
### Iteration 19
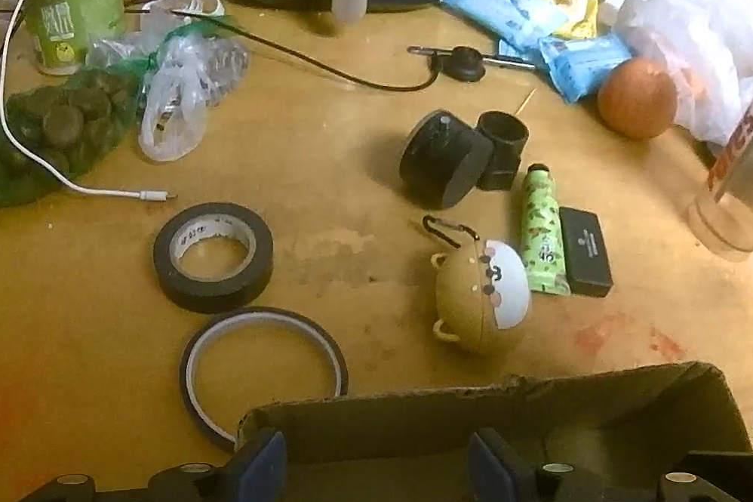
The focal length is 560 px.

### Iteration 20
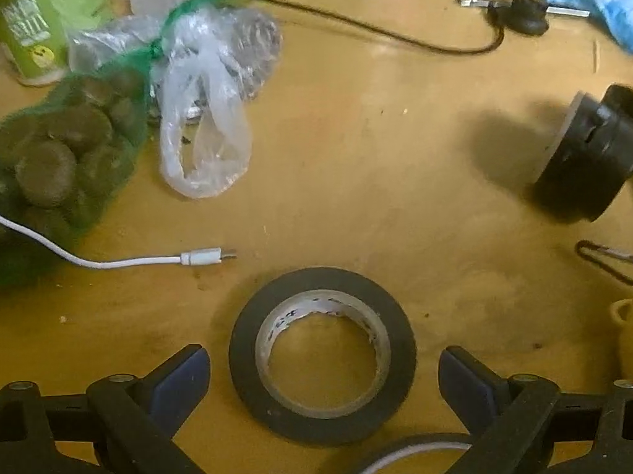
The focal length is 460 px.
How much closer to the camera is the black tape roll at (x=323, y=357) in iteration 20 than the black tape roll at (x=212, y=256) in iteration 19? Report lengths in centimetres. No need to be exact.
14cm
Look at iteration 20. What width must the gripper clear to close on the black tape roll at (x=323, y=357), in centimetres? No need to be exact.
6cm
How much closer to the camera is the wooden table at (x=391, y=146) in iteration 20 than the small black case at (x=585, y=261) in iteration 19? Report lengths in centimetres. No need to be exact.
13cm
